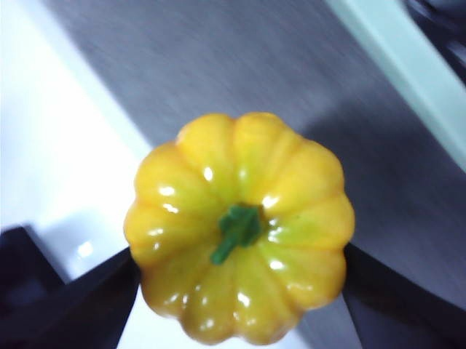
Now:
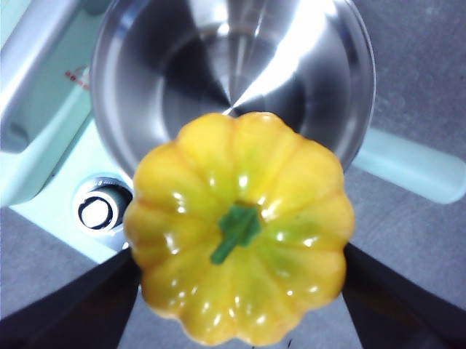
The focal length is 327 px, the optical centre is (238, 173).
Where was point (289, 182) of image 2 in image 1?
moved
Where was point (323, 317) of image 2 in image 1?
out of view
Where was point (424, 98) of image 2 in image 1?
out of view
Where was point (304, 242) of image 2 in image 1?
moved
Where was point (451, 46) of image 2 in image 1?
out of view
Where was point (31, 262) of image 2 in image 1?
[231, 74]
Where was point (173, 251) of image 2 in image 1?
moved
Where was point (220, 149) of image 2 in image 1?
moved
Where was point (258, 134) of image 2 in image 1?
moved
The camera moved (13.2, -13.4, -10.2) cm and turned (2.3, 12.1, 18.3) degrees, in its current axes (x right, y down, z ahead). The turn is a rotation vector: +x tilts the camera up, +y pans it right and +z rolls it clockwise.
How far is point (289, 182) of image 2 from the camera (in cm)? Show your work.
Same point in image 1: it moved, so can't triangulate
Depth by eye ≈ 10.0 cm
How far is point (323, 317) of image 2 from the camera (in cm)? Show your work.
Same point in image 1: out of view, so can't triangulate
Depth by eye ≈ 33.9 cm
